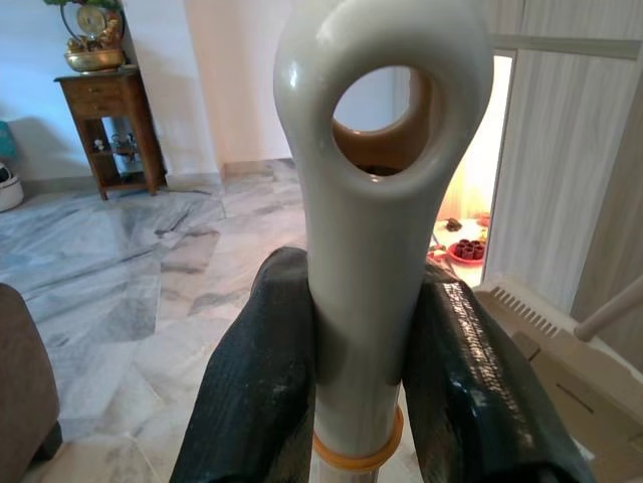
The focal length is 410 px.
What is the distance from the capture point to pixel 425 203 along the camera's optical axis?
0.063 metres

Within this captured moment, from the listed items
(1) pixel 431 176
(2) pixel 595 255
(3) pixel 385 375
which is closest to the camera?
(1) pixel 431 176

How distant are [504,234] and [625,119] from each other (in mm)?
467

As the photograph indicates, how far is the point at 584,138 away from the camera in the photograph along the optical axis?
0.723 metres

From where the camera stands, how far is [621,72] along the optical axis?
2.051ft

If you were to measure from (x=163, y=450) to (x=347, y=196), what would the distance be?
1.064 m

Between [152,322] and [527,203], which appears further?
[152,322]

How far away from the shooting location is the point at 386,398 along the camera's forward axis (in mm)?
88

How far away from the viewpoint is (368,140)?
6.8 centimetres

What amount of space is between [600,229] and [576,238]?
0.062m

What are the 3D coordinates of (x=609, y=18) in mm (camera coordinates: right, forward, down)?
(446, 649, -348)

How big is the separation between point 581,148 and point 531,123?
17.5 cm

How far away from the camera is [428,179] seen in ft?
0.201

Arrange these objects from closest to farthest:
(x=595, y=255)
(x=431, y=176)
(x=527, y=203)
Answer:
(x=431, y=176) → (x=595, y=255) → (x=527, y=203)

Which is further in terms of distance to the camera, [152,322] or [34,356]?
[152,322]

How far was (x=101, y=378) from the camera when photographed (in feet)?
3.731

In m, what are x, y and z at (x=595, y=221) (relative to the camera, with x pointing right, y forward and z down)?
(0.466, 0.709, -0.030)

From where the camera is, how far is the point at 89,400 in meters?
1.071

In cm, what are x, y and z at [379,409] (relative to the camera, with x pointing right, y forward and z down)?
(1.2, 8.9, 3.7)

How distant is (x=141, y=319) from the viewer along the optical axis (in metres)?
1.361

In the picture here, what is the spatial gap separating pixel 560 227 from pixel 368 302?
0.868 m

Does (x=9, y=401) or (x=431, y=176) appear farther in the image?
(x=9, y=401)

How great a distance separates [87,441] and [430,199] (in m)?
1.173
